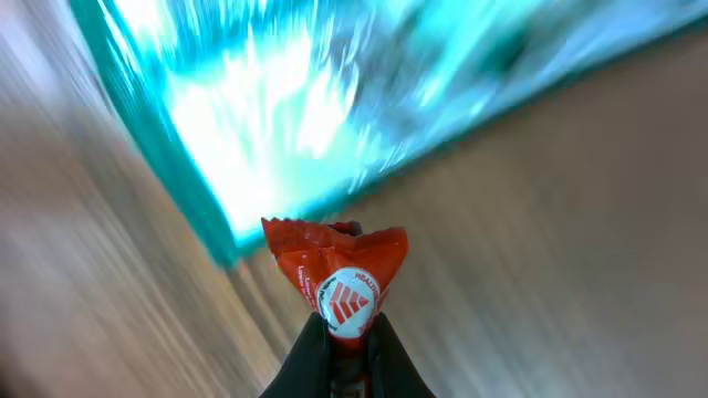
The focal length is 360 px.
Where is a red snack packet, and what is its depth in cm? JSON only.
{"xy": [340, 265], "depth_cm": 8.3}
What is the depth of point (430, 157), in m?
0.133
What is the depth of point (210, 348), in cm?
14.1
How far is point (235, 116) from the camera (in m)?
0.132
